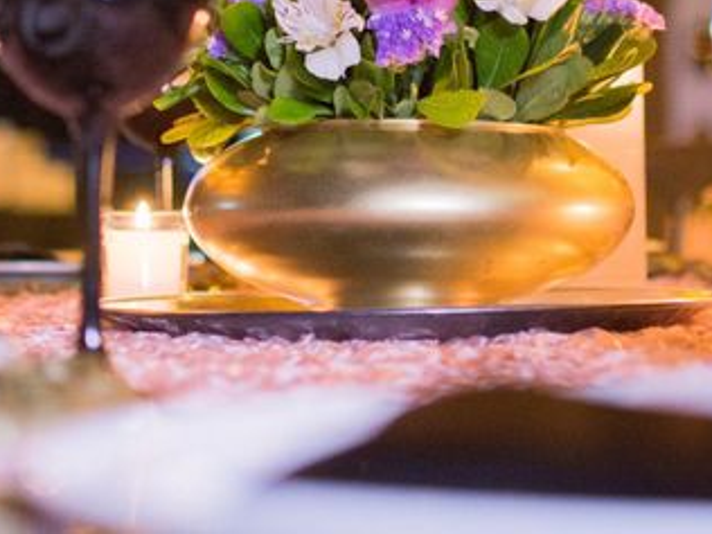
The estimated length of the gold oval vase is 0.22 m.
The scene depth at the dark charger plate located at (404, 323) is 1.46 m.
From the viewpoint of this photo, the floral centerpiece is 1.56 m away.
